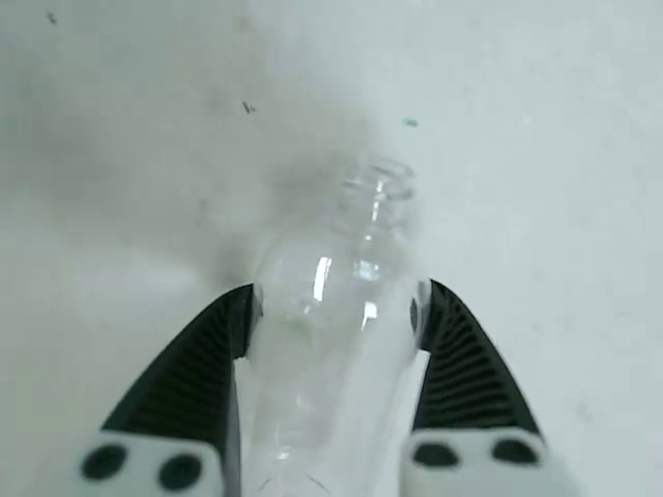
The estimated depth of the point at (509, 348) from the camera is sixteen centimetres.
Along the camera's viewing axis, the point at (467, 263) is fourteen centimetres out.
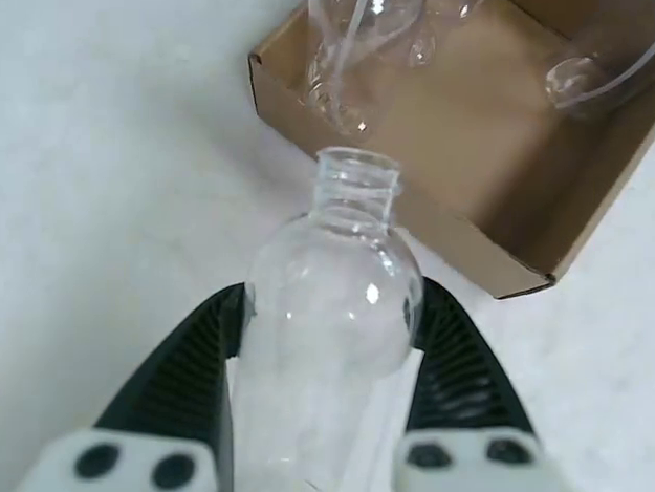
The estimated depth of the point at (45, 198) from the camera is twenty-four centimetres.
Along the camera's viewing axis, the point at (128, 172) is twenty-five centimetres out.
